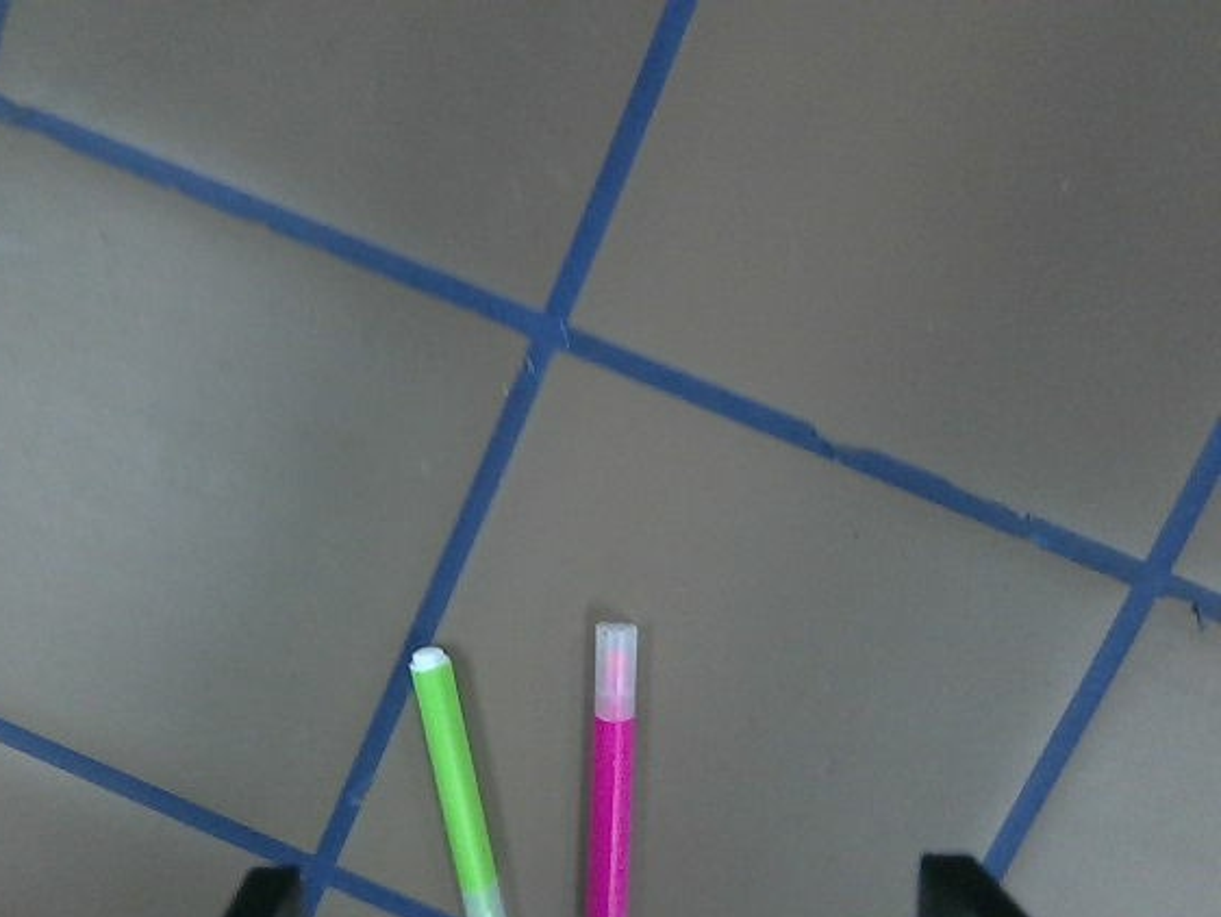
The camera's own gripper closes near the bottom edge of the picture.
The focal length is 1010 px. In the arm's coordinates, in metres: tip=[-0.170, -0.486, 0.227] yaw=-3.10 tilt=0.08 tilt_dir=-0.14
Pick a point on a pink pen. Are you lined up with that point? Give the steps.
Pink pen: at (615, 639)
Spot straight below the gripper: (613, 611)
Error right in the picture ≈ 0.002 m
Error up in the picture ≈ -0.010 m
Picture right, in the arm's axes = (cos(yaw), sin(yaw)) = (cos(-3.10), sin(-3.10)) = (-0.999, -0.042)
Picture up, in the arm's axes = (-sin(yaw), cos(yaw)) = (0.042, -0.999)
Move = error right · picture right + error up · picture up = 0.002 · (-0.999, -0.042) + (-0.010) · (0.042, -0.999) = (-0.002, 0.010) m
Goal = tip + move = (-0.170, -0.486) + (-0.002, 0.010) = (-0.172, -0.476) m
Length of the move = √((-0.002)² + 0.010²) = 0.010 m
Lined up (within 0.02 m)? 0.010 < 0.02, so yes
